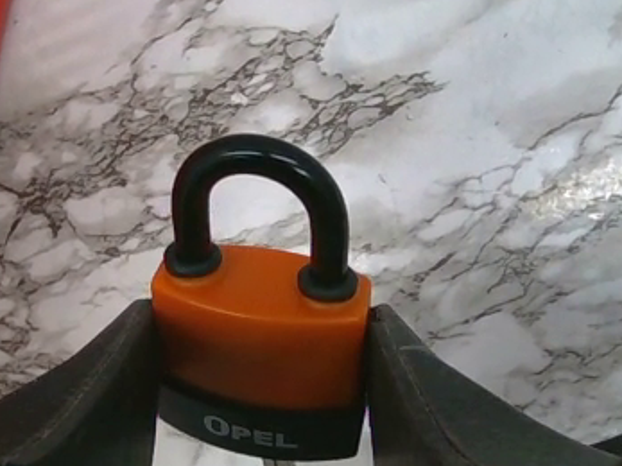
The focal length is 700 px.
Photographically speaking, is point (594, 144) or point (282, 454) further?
point (594, 144)

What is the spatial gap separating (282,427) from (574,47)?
230 millimetres

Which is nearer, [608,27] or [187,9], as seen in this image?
[608,27]

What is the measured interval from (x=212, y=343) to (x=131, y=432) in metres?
0.026

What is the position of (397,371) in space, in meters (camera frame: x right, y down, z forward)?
(0.013, 0.021, 0.107)

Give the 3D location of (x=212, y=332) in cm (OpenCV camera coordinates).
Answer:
(-1.9, 1.9, 13.3)

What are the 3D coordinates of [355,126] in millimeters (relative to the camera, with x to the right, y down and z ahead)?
(20, -48, 314)

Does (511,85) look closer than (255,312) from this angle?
No

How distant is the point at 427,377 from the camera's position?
10.2cm

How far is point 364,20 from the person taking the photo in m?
0.316

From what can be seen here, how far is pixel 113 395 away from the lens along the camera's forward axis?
10.3cm

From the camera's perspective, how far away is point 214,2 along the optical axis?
0.330m

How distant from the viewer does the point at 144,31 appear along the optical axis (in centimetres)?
33.5

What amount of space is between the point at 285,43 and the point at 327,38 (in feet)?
0.063

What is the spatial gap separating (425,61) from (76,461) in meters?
0.260

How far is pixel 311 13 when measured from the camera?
32.1cm

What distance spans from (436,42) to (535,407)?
16.2 centimetres

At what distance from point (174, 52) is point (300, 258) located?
220mm

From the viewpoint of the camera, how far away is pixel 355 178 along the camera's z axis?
31.3 centimetres

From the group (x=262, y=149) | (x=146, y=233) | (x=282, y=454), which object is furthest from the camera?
(x=146, y=233)

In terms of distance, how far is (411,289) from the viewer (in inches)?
12.04

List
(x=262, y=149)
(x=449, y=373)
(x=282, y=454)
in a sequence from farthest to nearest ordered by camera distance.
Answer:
(x=282, y=454), (x=262, y=149), (x=449, y=373)

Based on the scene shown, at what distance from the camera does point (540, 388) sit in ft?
0.965
